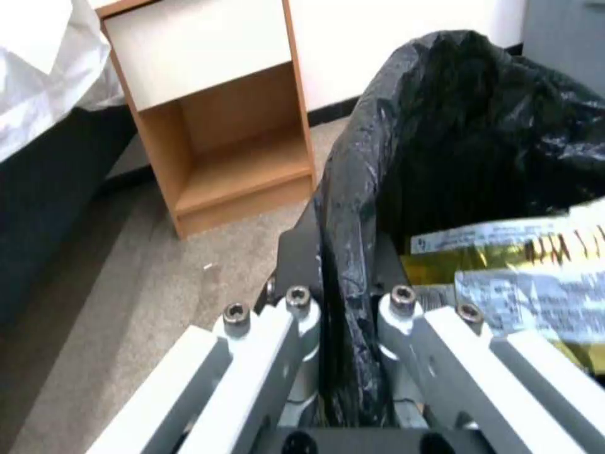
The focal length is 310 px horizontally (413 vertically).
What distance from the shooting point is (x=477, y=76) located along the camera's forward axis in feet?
0.515

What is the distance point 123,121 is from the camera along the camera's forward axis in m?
0.864

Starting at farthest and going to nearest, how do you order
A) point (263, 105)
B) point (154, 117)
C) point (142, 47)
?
point (263, 105) > point (154, 117) > point (142, 47)

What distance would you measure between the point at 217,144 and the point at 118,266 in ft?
1.413

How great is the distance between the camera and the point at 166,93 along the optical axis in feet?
2.280

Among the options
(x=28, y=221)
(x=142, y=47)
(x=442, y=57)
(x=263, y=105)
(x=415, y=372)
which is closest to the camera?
(x=415, y=372)

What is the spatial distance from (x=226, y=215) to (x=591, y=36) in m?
1.047

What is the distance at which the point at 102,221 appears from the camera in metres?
1.030

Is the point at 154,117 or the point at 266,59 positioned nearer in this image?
the point at 266,59

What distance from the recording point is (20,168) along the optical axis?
0.497 meters

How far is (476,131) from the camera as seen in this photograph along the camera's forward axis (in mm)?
177

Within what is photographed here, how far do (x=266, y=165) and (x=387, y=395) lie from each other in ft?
2.709

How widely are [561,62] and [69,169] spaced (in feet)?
4.362

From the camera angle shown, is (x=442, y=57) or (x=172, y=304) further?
(x=172, y=304)

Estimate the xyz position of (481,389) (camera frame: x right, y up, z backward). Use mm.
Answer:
(35, -24, -60)

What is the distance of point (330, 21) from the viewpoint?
3.348 ft

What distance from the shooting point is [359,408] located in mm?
88

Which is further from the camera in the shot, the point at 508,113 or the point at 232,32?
the point at 232,32

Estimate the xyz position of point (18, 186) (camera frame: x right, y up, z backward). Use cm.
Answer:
(-45.3, 4.6, -49.0)

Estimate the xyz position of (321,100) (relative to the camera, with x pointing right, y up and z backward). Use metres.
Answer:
(0.072, 0.343, -1.131)

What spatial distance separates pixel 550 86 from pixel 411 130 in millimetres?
79

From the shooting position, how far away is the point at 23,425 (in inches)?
22.17

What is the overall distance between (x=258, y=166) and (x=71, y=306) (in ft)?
1.785
